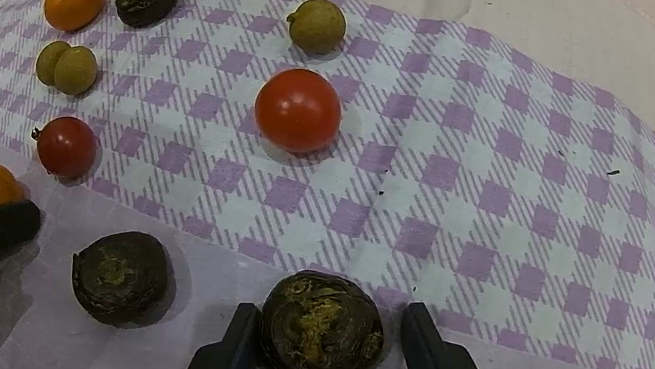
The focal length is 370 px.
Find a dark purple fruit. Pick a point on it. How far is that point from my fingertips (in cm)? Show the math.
Where the fingertips would meet: at (333, 322), depth ≈ 12.9 cm
Dark purple fruit: at (320, 330), depth ≈ 10.1 cm
Ahead = object depth - fingertip depth = 10.1 - 12.9 = -2.8 cm
Right of the fingertips ≈ -0.4 cm
Down from the fingertips ≈ -0.6 cm
Straight-line distance = √(ahead² + right² + down²) = √((-2.8)² + (-0.4)² + (-0.6)²) = 2.9 cm
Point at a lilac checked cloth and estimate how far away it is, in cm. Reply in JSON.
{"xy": [484, 186], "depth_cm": 13.8}
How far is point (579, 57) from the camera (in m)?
0.158
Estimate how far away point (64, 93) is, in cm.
14.9
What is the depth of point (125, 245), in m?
0.116
